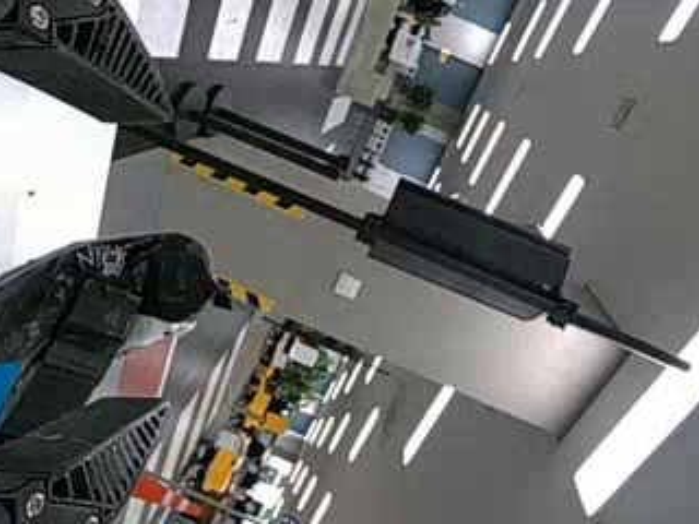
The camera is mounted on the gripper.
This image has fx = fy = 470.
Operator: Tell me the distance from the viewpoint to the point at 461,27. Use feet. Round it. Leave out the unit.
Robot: 39
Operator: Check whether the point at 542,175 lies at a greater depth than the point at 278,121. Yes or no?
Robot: Yes
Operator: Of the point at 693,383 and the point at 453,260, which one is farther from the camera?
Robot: point at 693,383
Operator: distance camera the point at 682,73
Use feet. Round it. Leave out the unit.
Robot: 11
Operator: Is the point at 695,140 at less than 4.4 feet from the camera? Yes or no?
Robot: No
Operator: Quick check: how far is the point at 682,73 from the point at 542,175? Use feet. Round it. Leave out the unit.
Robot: 6
